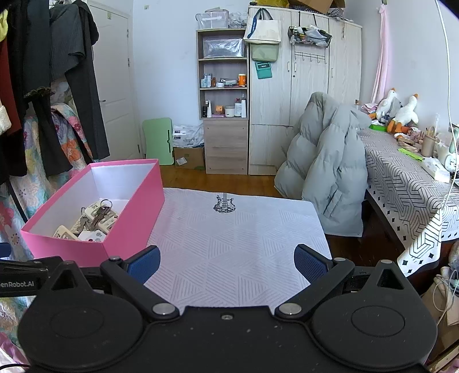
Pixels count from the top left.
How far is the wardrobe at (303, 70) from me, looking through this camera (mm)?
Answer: Roughly 1658mm
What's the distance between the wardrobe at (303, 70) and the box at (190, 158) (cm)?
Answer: Roughly 154.9cm
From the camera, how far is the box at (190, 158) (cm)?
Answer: Roughly 240.8cm
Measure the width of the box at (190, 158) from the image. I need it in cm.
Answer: Roughly 24.9cm
